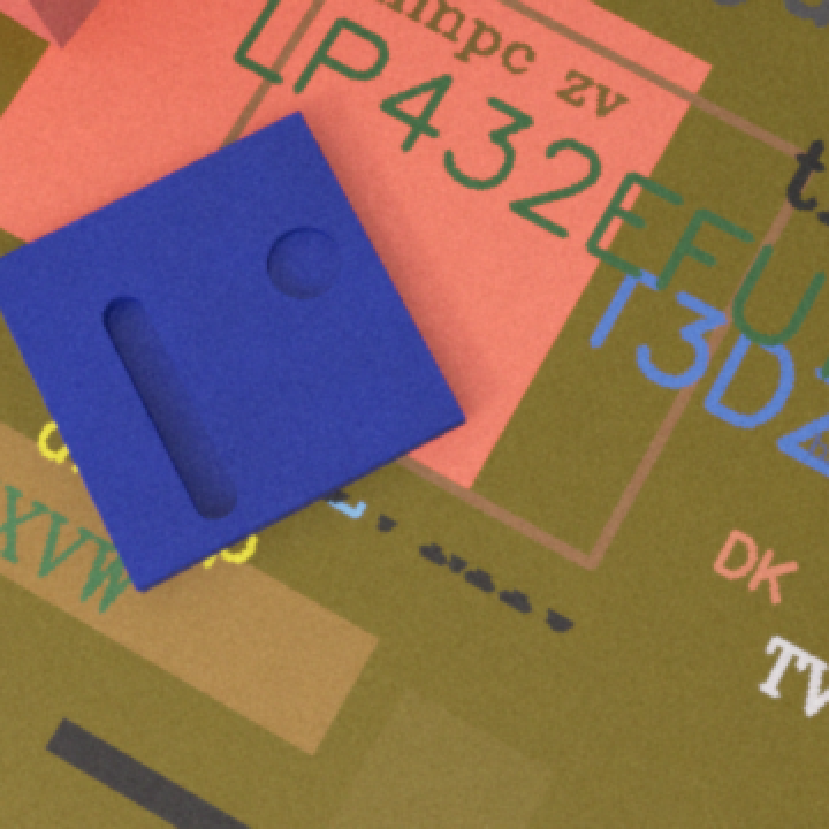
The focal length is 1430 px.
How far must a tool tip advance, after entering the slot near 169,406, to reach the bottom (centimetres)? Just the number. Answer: 0.6
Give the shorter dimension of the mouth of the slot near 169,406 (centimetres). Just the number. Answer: 1.3
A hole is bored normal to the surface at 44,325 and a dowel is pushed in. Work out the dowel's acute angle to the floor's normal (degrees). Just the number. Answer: 0
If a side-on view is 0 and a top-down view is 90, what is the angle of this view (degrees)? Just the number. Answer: 78
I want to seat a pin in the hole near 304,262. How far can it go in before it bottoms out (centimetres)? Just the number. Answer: 0.4
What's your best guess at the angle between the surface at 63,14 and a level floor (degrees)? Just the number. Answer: 90
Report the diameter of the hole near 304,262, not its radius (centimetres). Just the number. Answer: 2.2
